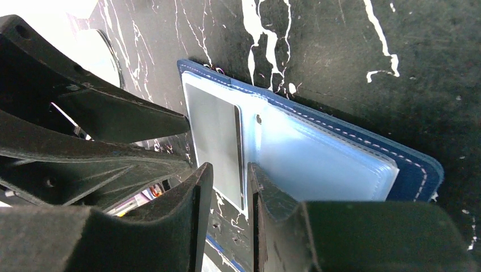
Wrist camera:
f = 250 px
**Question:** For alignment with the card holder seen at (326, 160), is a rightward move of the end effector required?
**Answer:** Yes.

